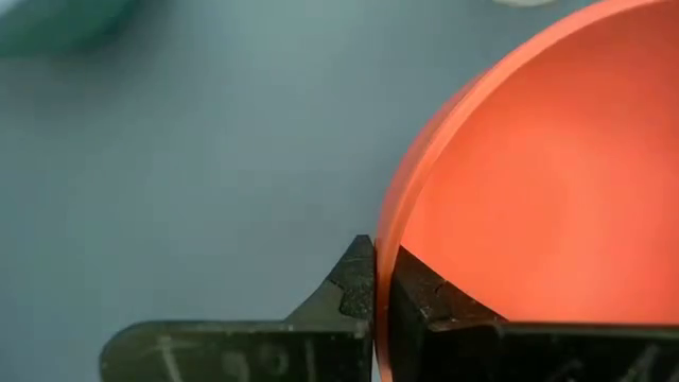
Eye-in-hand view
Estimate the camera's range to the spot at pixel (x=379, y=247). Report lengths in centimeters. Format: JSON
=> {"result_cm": 9.1}
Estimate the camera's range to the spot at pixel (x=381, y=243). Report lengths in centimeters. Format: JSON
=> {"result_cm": 8.9}
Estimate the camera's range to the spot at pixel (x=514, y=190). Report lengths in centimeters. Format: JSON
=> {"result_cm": 12.6}
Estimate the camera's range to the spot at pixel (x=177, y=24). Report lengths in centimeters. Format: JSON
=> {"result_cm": 19.7}
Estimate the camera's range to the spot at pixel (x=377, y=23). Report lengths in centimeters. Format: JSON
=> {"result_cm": 20.4}
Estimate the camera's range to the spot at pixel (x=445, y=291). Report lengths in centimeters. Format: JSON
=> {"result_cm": 6.9}
